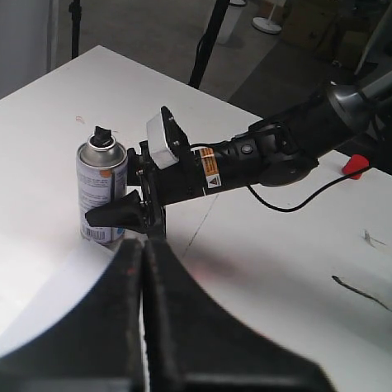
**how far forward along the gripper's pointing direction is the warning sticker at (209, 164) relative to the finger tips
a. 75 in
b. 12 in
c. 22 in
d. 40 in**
b

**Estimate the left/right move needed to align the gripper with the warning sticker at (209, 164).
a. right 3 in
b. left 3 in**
a

